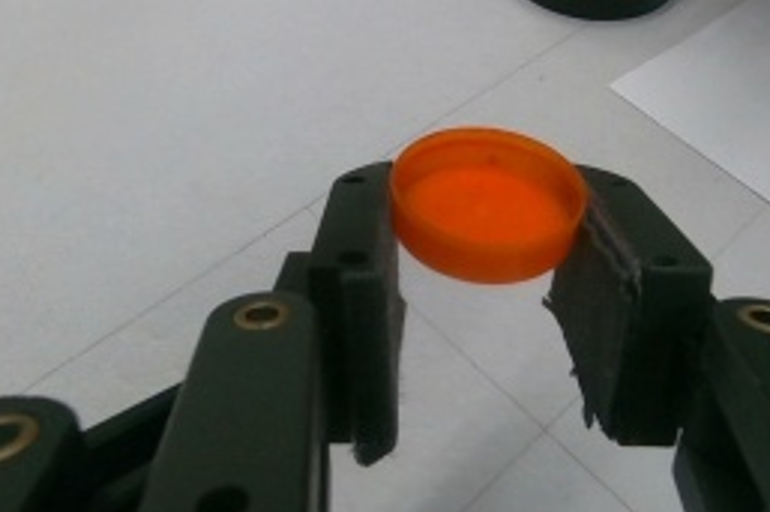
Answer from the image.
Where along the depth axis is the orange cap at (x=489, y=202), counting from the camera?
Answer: That's 112 millimetres.
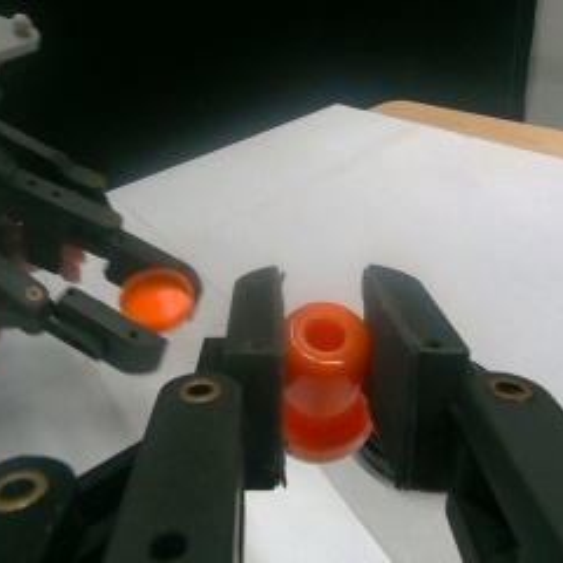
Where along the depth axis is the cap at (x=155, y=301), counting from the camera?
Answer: That's 187 millimetres.
